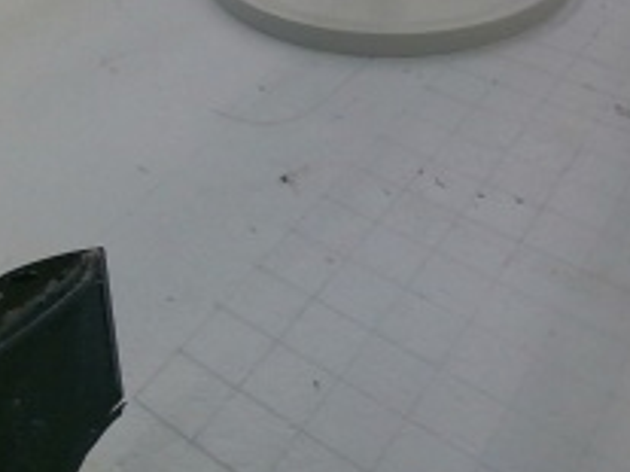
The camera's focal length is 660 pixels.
Input: Depth to the spot at pixel (211, 306), please. Tell me briefly.
Output: I'd say 219 millimetres.
Input: What is the distance between the camera and the spot at pixel (409, 129)? Tell me briefly.
Output: I'd say 274 millimetres.
Input: What is the direct line distance between the spot at pixel (178, 260) and the spot at pixel (211, 306)? Tell me briefly.
Output: Approximately 24 millimetres.
Input: Range to the spot at pixel (178, 260)? Tell me briefly.
Output: The camera is 233 millimetres from the spot at pixel (178, 260).
